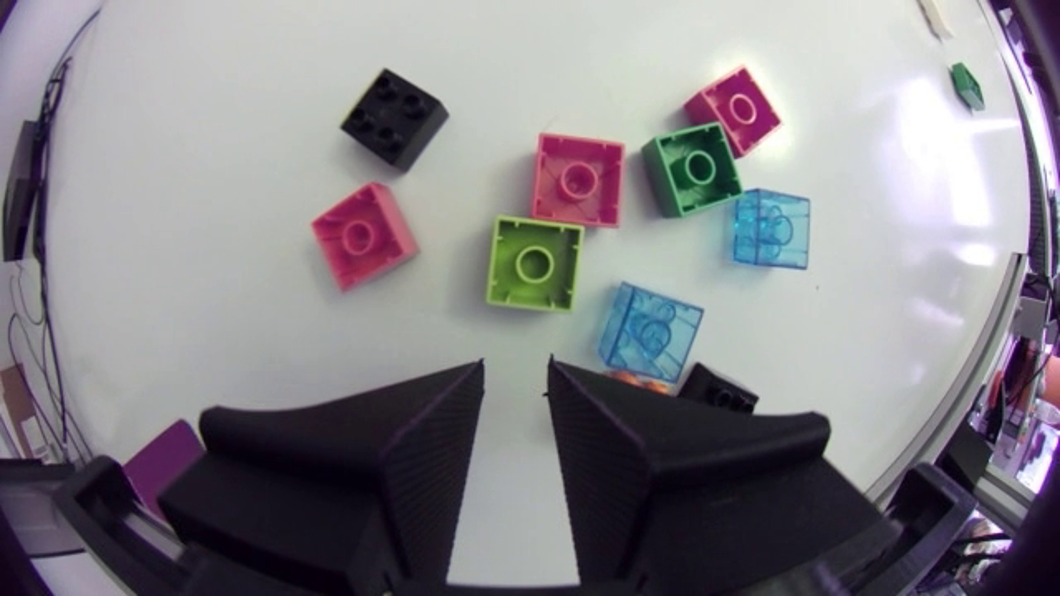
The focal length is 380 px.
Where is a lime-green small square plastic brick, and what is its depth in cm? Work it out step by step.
Position in the image: (535, 254)
Opposite edges: (491, 259), (575, 270)
Size in pixels = sqrt((575 - 491)^2 + (270 - 259)^2) = 85 px
Real size: about 3.1 cm
Depth = focal length * real size / size in pixels = 380 * 3.1 / 85 = 13.9 cm
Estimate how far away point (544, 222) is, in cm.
12.8
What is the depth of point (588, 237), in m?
0.152
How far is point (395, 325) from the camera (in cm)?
15.9
